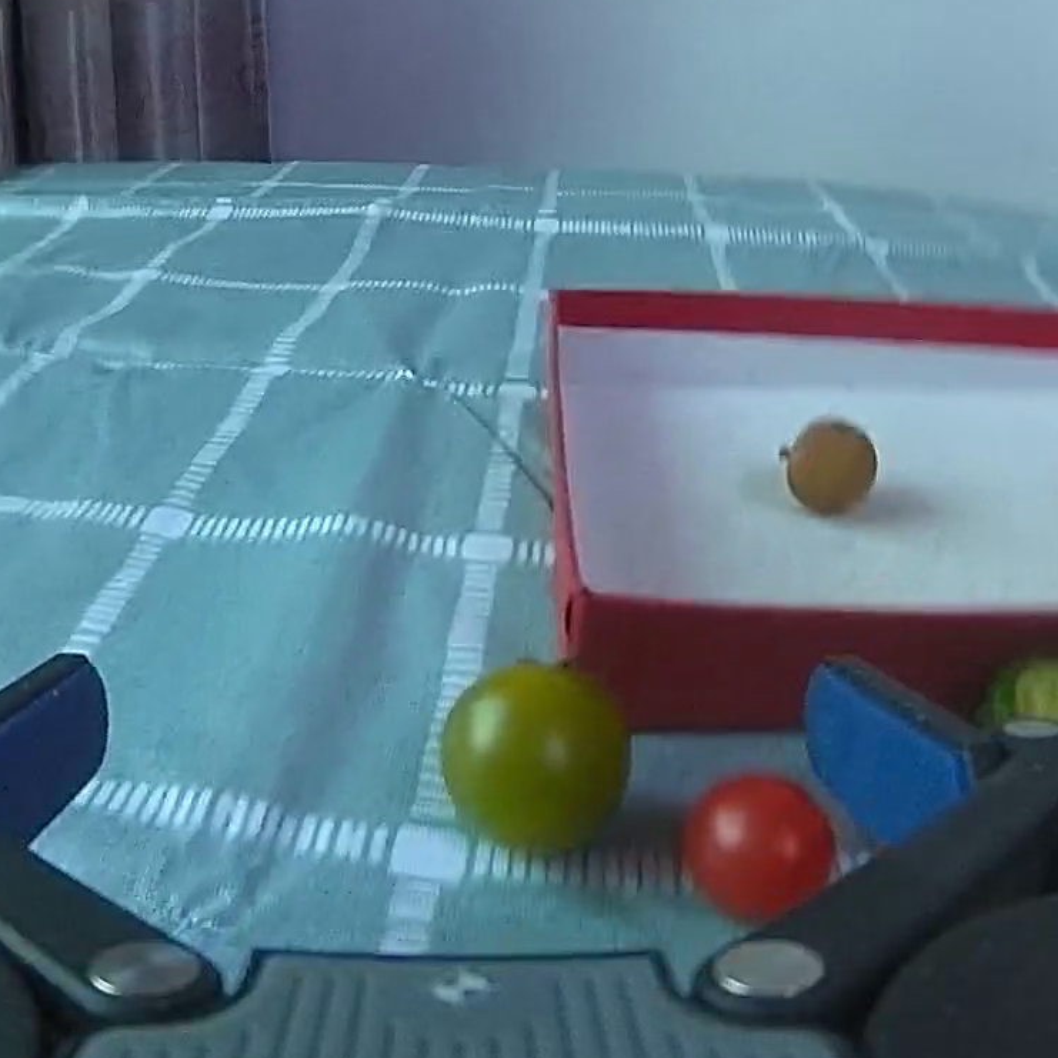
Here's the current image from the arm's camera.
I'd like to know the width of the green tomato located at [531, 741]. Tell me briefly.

1.3 in, roughly.

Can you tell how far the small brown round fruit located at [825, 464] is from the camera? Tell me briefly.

About 11.1 in from the camera.

